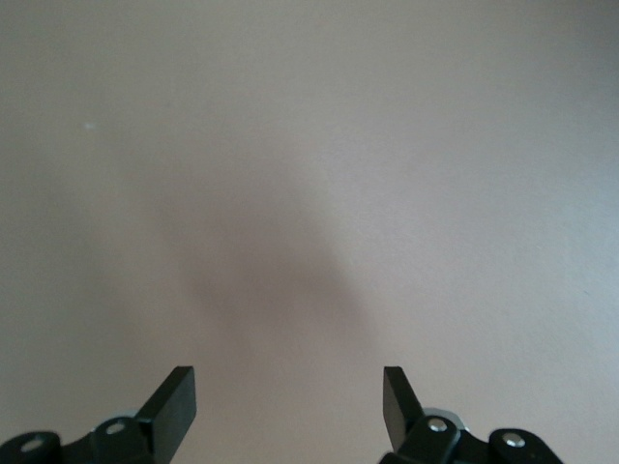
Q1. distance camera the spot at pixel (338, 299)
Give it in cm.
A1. 27.6 centimetres

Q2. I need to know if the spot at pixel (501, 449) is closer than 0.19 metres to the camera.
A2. Yes

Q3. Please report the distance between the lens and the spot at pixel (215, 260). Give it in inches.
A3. 10.9 inches

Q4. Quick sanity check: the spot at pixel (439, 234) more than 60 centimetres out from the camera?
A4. No

